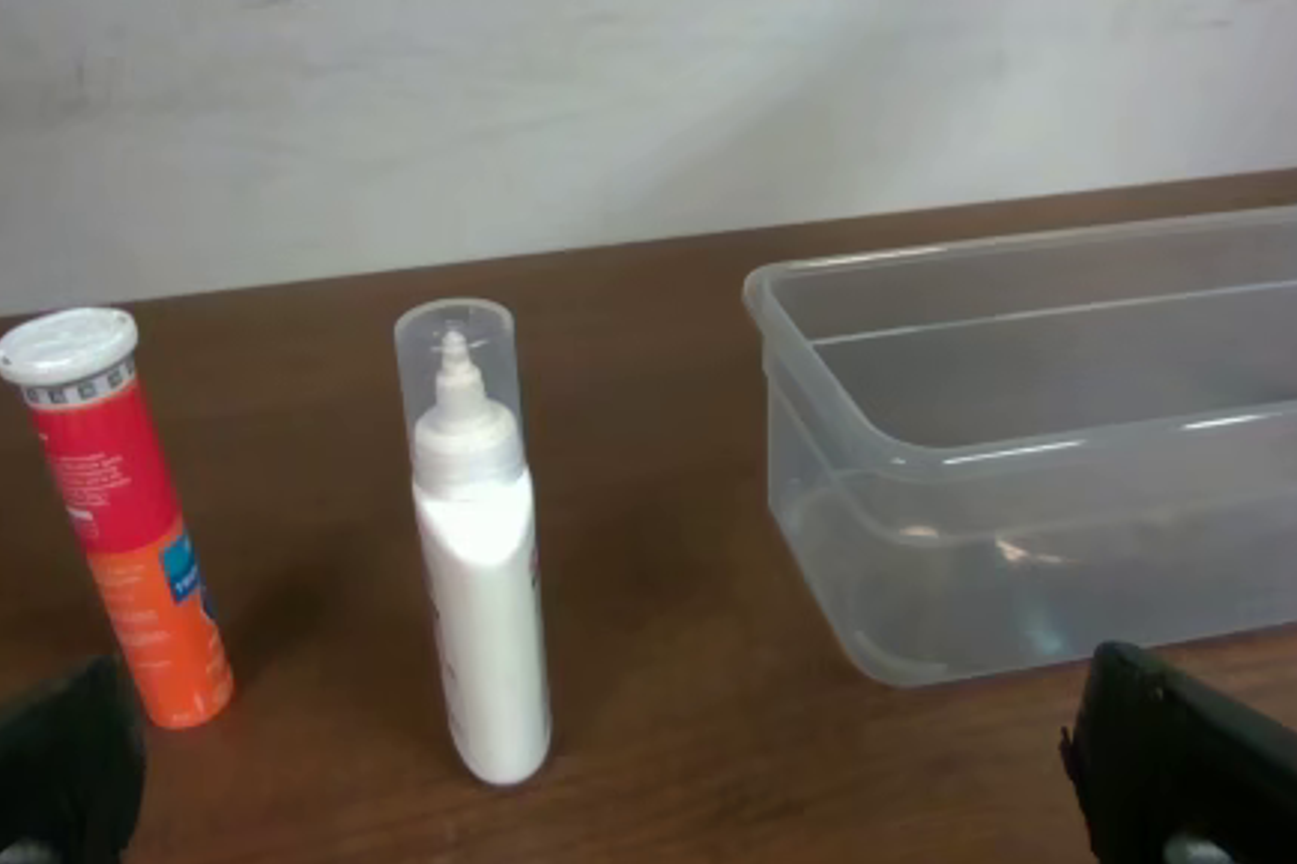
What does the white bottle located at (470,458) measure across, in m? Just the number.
0.028

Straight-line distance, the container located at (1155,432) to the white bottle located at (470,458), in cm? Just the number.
18.8

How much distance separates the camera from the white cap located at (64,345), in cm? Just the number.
25.0

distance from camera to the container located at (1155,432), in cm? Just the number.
26.8

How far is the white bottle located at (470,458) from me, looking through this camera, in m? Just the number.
0.239

